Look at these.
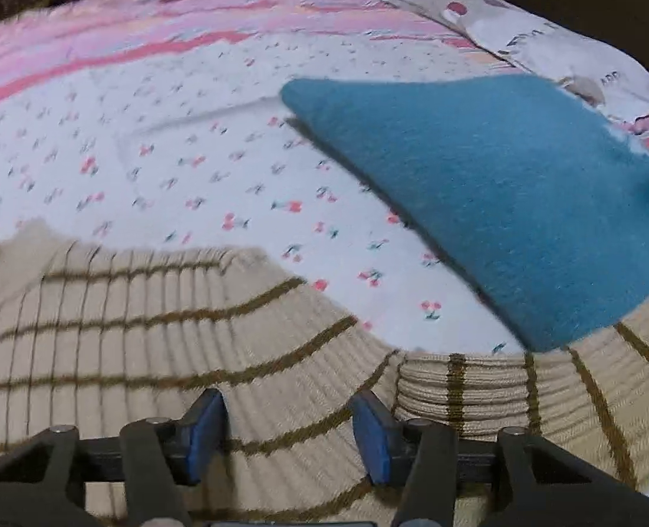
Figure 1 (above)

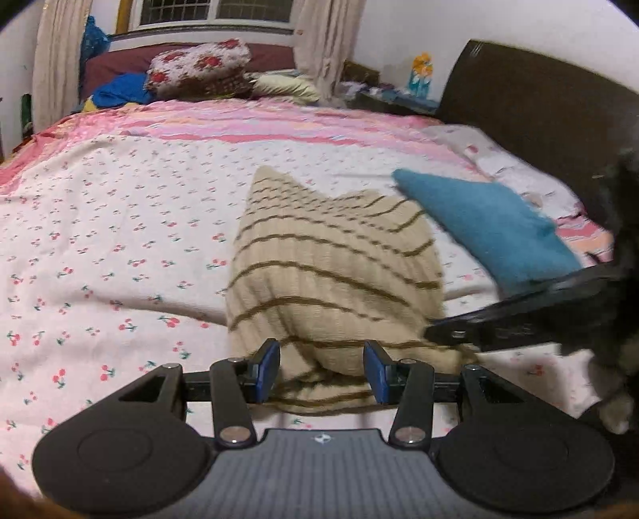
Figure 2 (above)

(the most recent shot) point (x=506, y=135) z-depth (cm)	101.5
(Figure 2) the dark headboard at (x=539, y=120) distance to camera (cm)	85.9
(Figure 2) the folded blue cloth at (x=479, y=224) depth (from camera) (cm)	35.4
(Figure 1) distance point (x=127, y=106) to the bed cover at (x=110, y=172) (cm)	11.1
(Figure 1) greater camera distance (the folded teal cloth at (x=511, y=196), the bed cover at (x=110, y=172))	bed cover
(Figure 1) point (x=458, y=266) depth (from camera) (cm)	23.8
